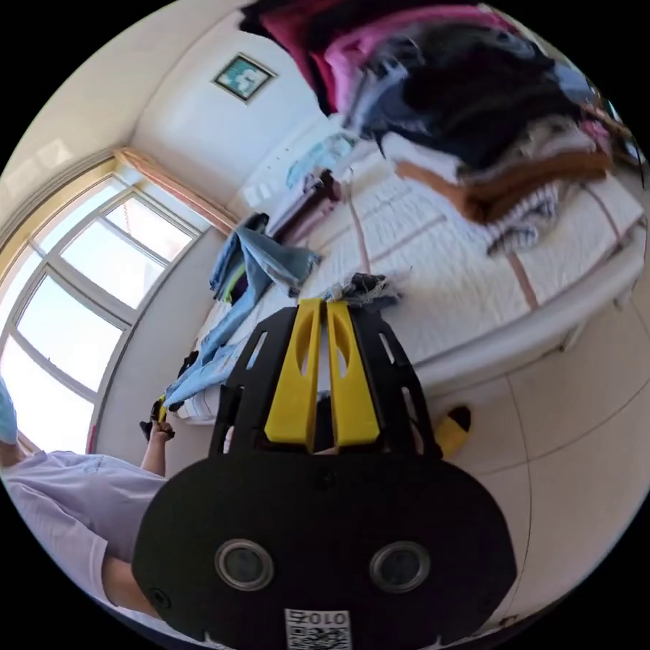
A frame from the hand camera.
Checking pixel x=327, y=276 against pixel x=185, y=417, the farther from the camera turns out to be pixel x=185, y=417.
Checking pixel x=173, y=186 against pixel x=429, y=253, the farther from the camera turns out to be pixel x=173, y=186.
Checking pixel x=461, y=295 against pixel x=422, y=213, the farther from the camera turns out to be pixel x=422, y=213.
The image puts pixel x=409, y=318 at a depth of 25.3 centimeters.
Measured in 3D, the distance from pixel x=185, y=417 to pixel x=422, y=213 is 144.5 centimeters.
A string stretched from pixel x=429, y=253 to pixel x=409, y=318 would measure 10.2 centimeters.
